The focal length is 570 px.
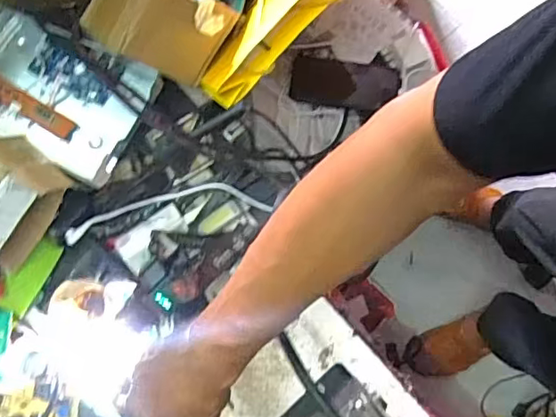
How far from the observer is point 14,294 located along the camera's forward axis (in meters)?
0.612

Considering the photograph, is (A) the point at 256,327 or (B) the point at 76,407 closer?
(A) the point at 256,327

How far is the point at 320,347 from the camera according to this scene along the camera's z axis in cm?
69.2

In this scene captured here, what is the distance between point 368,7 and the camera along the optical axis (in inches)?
34.98

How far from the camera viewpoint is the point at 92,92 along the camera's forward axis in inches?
25.24

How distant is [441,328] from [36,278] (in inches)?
35.67

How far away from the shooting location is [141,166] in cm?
64.2

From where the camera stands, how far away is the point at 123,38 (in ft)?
1.939

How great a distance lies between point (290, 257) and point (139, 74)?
34.5cm

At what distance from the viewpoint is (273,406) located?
686mm

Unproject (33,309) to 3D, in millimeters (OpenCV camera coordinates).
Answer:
(-272, 109, 646)

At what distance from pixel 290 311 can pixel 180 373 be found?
4.77 inches

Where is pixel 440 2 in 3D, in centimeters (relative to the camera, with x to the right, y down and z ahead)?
(41.1, -52.6, 140.2)

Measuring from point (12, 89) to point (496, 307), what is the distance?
3.133 ft

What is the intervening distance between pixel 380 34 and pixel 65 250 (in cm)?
57.8

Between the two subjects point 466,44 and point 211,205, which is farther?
point 466,44

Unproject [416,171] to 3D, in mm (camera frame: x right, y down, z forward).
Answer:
(88, -25, 364)

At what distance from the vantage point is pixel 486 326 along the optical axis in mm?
1150

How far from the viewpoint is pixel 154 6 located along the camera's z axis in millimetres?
585

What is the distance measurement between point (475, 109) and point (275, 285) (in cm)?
19.6

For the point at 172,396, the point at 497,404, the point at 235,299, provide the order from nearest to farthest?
the point at 235,299 < the point at 172,396 < the point at 497,404

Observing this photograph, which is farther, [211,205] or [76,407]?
[211,205]

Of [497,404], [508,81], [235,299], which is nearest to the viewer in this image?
[508,81]
